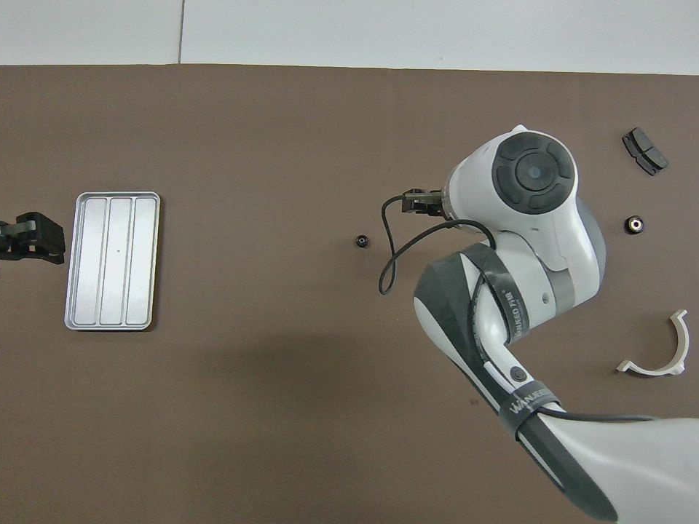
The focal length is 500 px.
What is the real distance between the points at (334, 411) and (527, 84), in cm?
68.8
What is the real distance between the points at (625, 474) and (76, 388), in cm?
84.2
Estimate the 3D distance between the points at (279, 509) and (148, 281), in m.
0.443
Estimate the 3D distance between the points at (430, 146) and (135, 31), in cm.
60.0
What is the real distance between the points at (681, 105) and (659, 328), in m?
0.420
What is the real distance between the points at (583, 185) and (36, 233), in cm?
81.5
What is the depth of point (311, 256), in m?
0.883
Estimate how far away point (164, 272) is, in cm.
86.2
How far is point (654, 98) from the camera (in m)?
0.928
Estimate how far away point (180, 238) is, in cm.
88.5
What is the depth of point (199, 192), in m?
0.892
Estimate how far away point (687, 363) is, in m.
0.854
